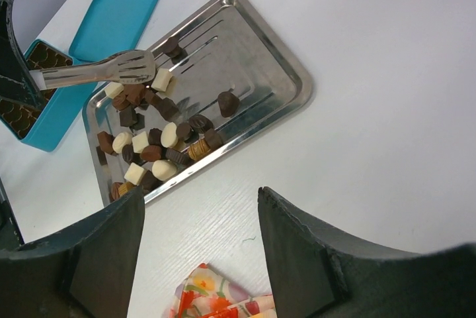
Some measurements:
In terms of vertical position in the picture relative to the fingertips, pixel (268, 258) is further down.
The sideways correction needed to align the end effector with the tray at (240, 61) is 6 centimetres right.
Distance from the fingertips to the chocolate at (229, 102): 27 centimetres.
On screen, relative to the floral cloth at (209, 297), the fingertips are higher.
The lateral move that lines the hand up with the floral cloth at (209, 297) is 1 centimetre right.
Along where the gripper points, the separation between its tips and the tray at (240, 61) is 30 centimetres.
